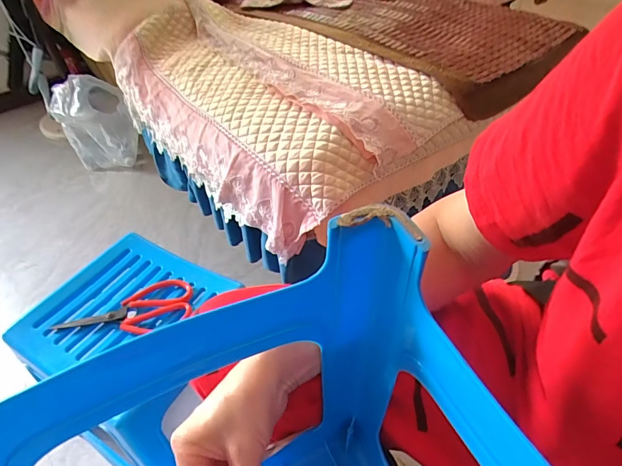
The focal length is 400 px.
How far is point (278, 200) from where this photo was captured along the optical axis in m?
0.72

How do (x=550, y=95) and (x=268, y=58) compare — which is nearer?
(x=550, y=95)

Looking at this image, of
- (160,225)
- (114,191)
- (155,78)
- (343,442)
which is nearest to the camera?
(343,442)

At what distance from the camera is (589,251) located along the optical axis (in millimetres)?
253

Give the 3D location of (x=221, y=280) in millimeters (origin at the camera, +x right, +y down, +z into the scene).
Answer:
(-147, 79, 667)

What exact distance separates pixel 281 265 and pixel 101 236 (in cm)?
74.4

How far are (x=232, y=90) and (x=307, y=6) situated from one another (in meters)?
0.61

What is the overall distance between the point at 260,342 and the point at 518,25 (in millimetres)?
1222

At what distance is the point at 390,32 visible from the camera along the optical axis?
109.7cm

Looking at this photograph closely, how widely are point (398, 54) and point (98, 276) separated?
82.3 cm

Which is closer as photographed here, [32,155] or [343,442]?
[343,442]

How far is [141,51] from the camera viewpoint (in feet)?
3.41

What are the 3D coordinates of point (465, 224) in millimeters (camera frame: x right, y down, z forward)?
(134, -8, 351)

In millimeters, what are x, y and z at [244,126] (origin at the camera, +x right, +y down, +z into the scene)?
(-126, -203, 772)

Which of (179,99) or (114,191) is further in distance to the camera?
(114,191)

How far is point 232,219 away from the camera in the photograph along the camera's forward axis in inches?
32.85

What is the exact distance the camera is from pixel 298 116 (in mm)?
774

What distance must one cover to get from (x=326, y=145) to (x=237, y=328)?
489mm

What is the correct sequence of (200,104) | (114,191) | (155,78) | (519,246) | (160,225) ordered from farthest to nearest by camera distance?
(114,191) > (160,225) > (155,78) > (200,104) > (519,246)

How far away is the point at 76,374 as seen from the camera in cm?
24.3

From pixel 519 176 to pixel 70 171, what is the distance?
5.150 feet

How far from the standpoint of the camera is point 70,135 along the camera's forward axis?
1.41 meters

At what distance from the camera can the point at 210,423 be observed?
301 millimetres
